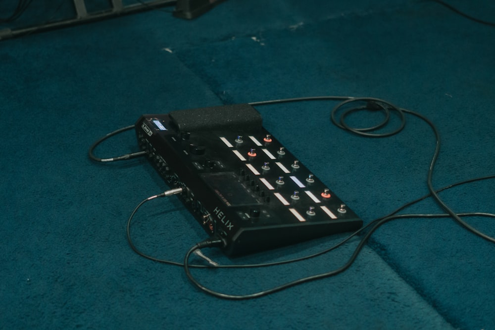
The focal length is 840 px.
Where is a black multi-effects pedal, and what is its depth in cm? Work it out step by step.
Location: (240, 177)
Opposite edges: (141, 118), (355, 229)
Size in pixels = √((355 - 141)² + (229 - 118)²) = 241 px
Real size ≈ 54.0 cm
Distance from the camera = focal length × real size / size in pixels = 840 × 54.0 / 241 = 188.2 cm
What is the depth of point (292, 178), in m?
1.92
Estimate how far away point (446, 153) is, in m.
2.20
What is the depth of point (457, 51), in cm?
275.9
